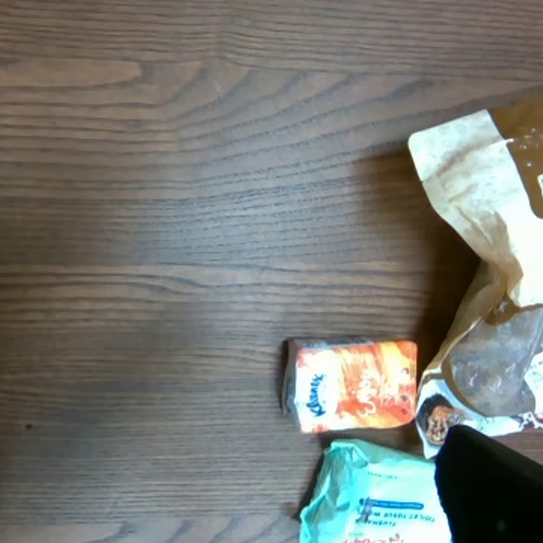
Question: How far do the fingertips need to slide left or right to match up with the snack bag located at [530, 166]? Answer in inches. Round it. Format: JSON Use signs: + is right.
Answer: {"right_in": 7}

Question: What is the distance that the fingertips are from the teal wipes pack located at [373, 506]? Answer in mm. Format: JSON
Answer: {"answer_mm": 249}

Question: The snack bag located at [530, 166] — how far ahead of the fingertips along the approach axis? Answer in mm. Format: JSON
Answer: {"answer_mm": 176}

